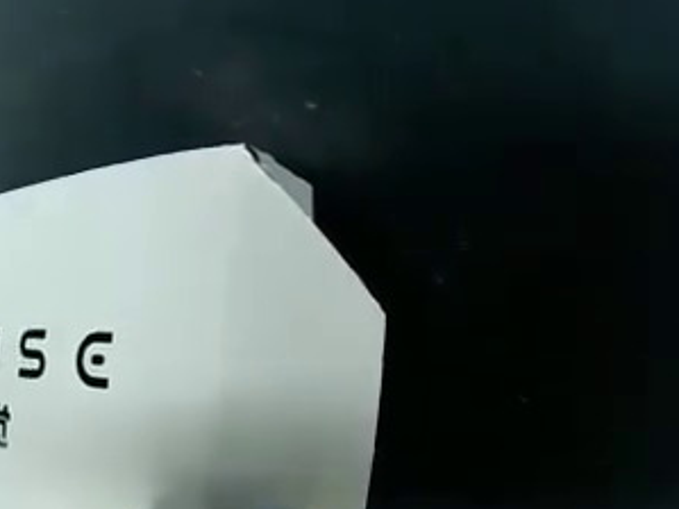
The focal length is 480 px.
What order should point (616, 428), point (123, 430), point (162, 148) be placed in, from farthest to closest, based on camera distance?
point (162, 148) → point (616, 428) → point (123, 430)

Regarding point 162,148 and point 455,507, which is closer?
point 455,507

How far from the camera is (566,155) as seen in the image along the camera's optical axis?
135 mm

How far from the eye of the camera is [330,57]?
0.504ft

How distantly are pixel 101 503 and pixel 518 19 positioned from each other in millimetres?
195

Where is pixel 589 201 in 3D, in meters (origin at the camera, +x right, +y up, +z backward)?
(0.077, 0.020, -0.133)

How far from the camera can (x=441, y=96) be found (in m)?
0.145

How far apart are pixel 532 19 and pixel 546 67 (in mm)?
18

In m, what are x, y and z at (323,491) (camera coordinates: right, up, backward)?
(-0.002, -0.056, -0.105)

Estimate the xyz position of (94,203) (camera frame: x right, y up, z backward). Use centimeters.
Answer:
(-6.8, 1.7, -12.4)

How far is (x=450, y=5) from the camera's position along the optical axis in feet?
0.470

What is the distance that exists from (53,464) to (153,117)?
0.131m

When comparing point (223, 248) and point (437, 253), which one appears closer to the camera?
point (223, 248)

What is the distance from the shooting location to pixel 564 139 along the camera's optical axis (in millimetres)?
135

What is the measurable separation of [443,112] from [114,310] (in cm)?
11.3

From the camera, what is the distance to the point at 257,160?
0.399ft

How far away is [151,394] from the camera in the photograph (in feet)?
0.353

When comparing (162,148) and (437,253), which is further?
(162,148)

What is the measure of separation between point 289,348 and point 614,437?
109mm

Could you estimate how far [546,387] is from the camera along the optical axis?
0.135 m

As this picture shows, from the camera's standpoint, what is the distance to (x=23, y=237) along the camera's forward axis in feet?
0.429

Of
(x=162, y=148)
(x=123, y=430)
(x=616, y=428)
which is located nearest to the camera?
(x=123, y=430)

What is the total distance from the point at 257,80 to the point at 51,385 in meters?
0.121
